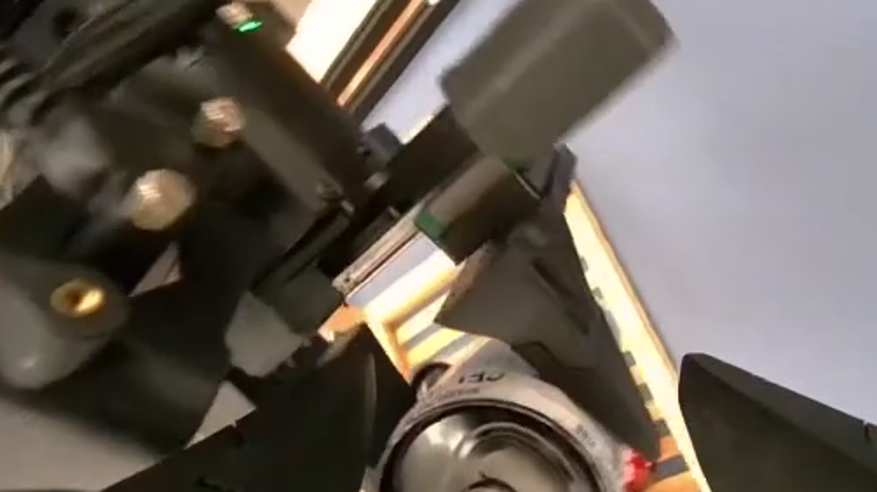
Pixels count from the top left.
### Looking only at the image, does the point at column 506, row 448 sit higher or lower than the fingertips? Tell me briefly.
In the image, the point at column 506, row 448 appears lower than the fingertips.

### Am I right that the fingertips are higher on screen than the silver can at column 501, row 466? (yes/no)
Yes.

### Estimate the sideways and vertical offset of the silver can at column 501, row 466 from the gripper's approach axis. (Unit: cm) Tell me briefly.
Shift 0.4 cm left and 2.4 cm down.

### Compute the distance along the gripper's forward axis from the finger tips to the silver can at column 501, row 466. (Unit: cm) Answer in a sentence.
The approach-axis offset between the TCP and the silver can at column 501, row 466 is 0.5 cm.

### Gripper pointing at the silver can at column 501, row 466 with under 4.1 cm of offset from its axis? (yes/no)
Yes

